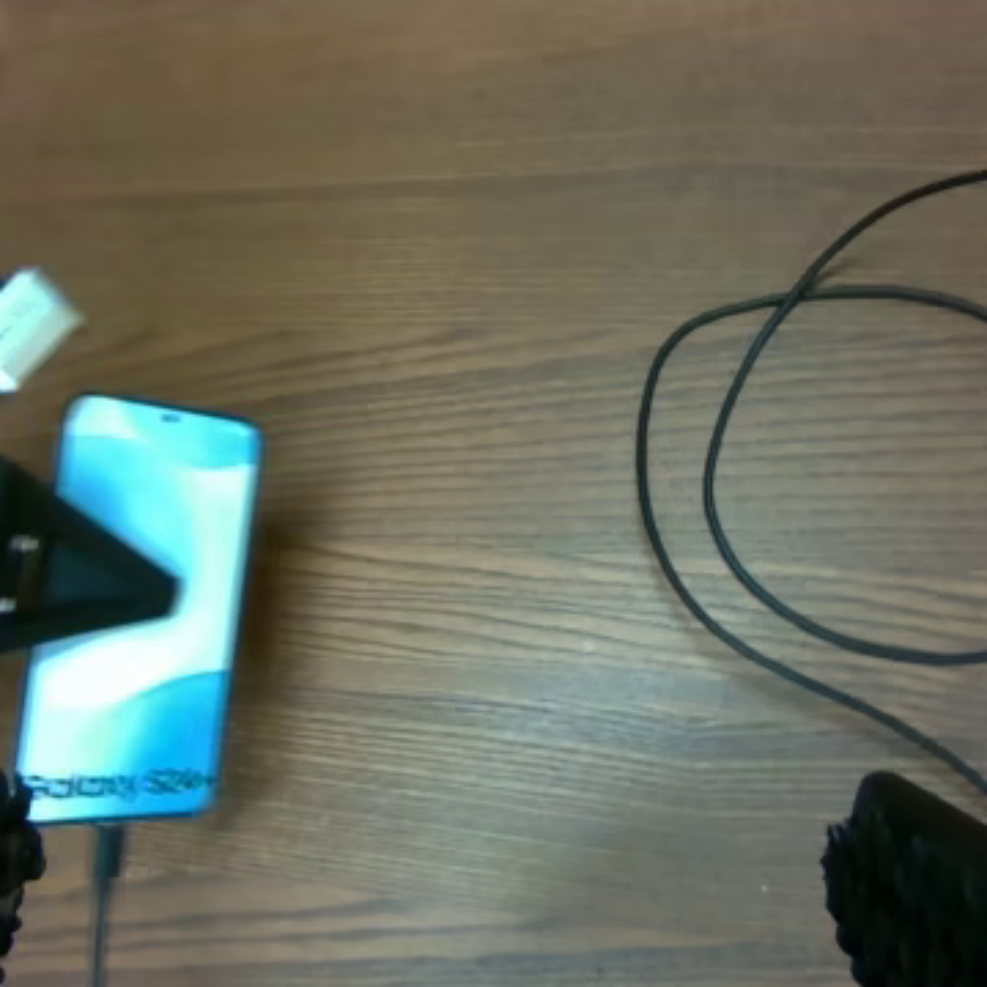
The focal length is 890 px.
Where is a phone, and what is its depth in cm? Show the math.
Position in the image: (160, 464)
Endpoints: (109, 818), (168, 408)
Span in the image = √((168 − 109)² + (818 − 408)²) = 414 px
True span ≈ 15.5 cm
Distance = focal length × true span ÷ span in the image = 890 × 15.5 ÷ 414 = 33.3 cm
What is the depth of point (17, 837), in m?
0.092
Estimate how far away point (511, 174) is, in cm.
50.0
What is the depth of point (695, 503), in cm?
42.8
